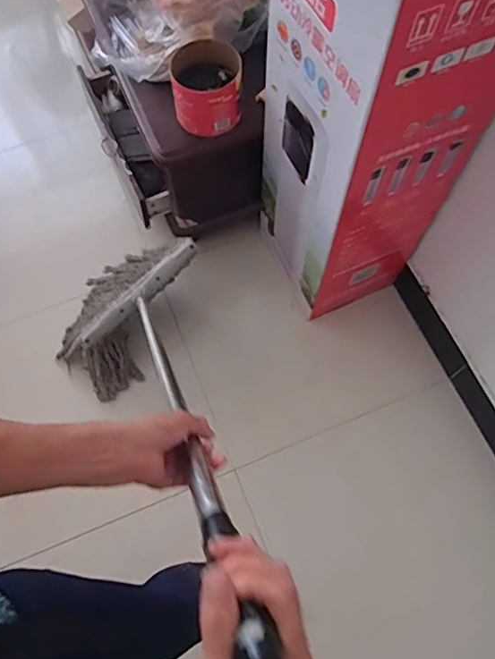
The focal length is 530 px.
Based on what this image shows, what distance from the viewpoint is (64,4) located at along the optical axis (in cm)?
172.2

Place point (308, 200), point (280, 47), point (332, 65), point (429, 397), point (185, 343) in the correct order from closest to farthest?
point (332, 65) → point (280, 47) → point (308, 200) → point (429, 397) → point (185, 343)

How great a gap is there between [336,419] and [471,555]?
0.461m

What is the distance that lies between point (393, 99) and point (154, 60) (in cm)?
65.7

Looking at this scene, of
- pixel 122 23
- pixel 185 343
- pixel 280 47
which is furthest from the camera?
pixel 185 343

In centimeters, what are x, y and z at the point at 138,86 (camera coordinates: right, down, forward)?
(-26.1, -58.2, 124.0)

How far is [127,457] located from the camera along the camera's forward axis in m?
0.461

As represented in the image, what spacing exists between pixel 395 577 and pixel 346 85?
1.141 metres

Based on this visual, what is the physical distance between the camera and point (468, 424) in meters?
1.387

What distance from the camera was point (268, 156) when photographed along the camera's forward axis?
49.24 inches

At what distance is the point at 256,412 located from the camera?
4.832ft

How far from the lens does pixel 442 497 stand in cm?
136.0

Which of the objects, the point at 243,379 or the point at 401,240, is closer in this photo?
the point at 401,240

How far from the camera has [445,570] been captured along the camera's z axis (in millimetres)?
1329

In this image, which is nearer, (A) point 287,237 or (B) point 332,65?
(B) point 332,65

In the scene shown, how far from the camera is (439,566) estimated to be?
1.331m

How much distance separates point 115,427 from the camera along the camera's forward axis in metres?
0.459

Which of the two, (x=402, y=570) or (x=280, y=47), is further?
(x=402, y=570)

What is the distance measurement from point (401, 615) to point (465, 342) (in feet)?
2.262

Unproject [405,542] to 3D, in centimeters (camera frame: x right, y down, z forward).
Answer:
(39.9, 53.7, 134.8)

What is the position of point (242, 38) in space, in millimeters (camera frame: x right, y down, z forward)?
(-13, -712, 1270)

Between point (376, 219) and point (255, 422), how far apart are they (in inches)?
25.96

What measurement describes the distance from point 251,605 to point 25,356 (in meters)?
1.454
